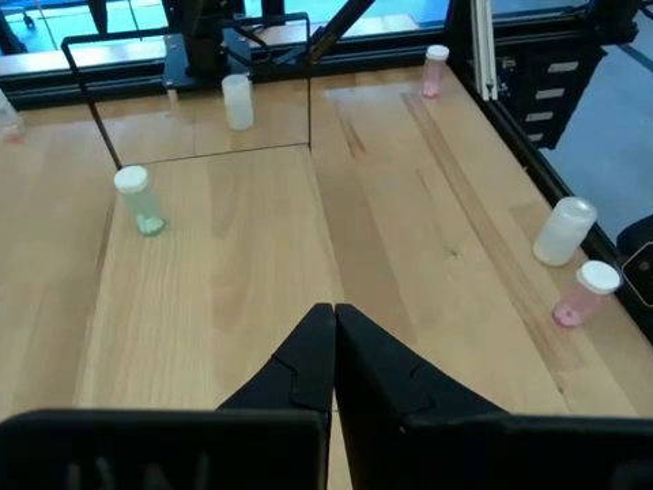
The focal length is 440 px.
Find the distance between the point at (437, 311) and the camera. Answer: 39.5 centimeters
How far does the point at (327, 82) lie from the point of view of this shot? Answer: 64.4 centimeters
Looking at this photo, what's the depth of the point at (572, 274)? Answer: 42.6 centimeters
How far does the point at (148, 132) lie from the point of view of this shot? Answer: 56.0 centimeters
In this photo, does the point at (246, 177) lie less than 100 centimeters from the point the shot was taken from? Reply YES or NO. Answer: YES
